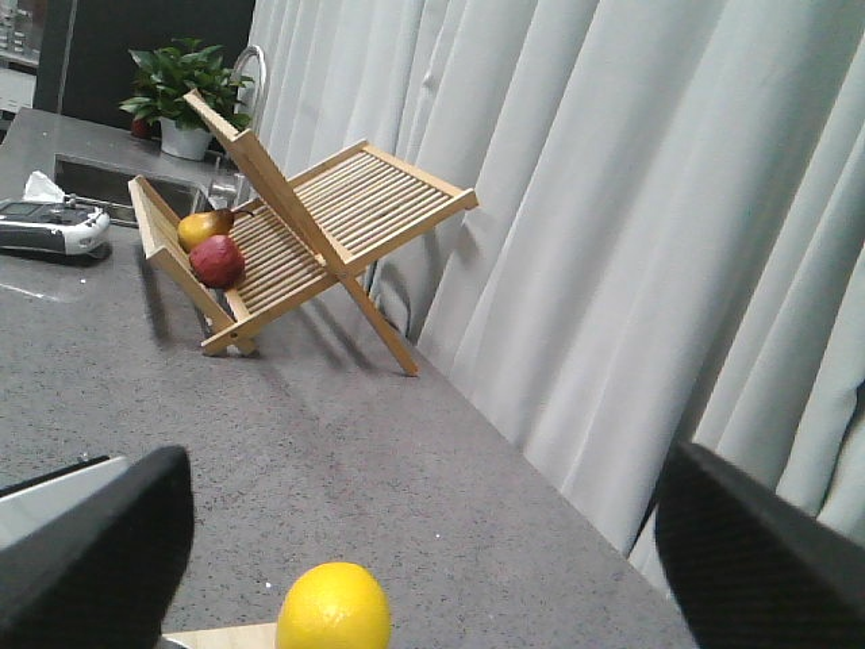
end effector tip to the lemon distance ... 28.7 centimetres
